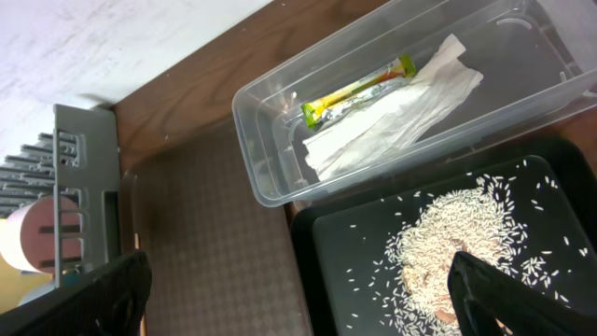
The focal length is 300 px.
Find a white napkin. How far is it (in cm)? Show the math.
Pixel: (380, 129)
Opposite edges: (316, 172), (463, 65)
Apparent size = √((463 - 316)² + (172 - 65)²) = 182 px
Actual size ≈ 19.4 cm
Depth = focal length × actual size / apparent size = 300 × 19.4 / 182 = 32.0 cm
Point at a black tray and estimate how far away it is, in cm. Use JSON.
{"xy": [332, 248], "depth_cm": 35.5}
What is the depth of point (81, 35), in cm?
42.6
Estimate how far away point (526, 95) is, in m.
0.296
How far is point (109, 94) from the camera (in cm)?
55.0
